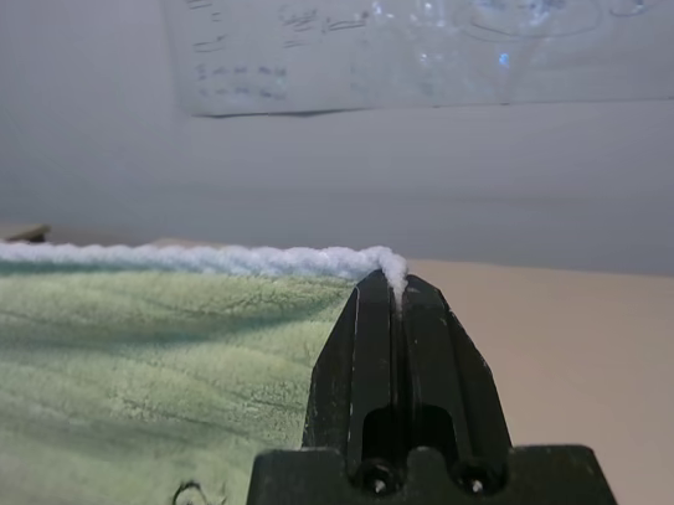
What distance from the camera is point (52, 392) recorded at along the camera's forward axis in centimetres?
17.0

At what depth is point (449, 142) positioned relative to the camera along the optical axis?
121.2 cm

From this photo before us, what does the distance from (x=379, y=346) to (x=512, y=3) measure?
119.8cm

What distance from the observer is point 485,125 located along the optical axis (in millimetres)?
1170

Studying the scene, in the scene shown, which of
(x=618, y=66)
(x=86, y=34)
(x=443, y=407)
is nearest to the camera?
(x=443, y=407)

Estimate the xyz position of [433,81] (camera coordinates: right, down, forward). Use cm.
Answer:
(23.7, -42.0, 118.0)

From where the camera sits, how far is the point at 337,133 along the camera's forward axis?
130.6cm

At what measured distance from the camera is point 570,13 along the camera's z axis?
40.89 inches

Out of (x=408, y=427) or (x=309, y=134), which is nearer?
(x=408, y=427)

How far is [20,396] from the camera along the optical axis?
0.17 meters

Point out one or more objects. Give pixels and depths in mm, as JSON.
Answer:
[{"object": "whiteboard", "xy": [447, 25], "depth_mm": 1132}]

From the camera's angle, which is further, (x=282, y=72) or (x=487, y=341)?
(x=282, y=72)

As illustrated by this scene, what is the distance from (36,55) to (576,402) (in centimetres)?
177.9

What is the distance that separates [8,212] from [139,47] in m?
0.89

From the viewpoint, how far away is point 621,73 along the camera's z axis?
3.422 ft

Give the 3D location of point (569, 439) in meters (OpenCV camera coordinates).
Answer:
(0.211, 0.170, 0.441)

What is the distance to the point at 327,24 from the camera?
4.008 feet

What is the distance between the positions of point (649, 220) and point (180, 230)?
4.344ft
